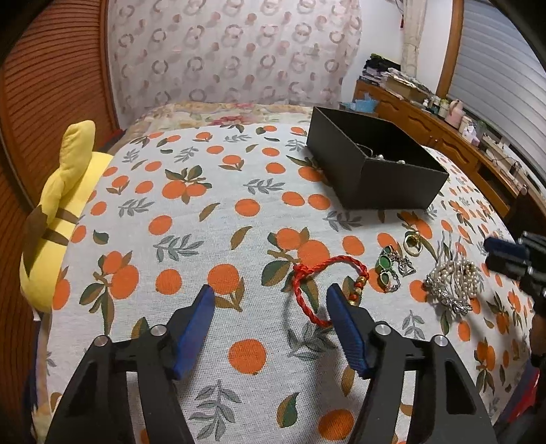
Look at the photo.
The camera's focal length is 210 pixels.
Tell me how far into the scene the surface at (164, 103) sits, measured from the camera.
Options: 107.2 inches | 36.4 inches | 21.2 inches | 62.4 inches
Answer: 62.4 inches
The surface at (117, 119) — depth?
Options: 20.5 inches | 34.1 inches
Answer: 34.1 inches
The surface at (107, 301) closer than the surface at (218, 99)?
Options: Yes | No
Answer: Yes
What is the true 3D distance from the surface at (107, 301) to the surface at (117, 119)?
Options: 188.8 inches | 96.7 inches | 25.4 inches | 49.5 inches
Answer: 49.5 inches
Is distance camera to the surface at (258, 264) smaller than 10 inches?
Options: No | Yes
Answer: Yes
